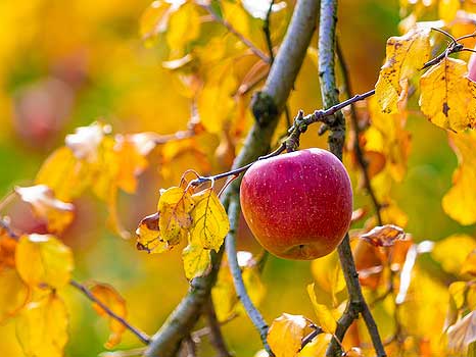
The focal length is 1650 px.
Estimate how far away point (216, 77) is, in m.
1.28
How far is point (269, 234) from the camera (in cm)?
103.6
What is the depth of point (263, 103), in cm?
120.3
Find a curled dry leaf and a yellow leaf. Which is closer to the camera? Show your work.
Curled dry leaf: at (400, 65), depth ≈ 97.4 cm
Yellow leaf: at (466, 182), depth ≈ 122.5 cm
Comparison: 97.4 < 122.5
Closer to the camera: curled dry leaf
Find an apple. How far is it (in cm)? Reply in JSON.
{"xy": [297, 203], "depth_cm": 102.5}
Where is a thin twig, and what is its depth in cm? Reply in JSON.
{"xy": [358, 137], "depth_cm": 126.0}
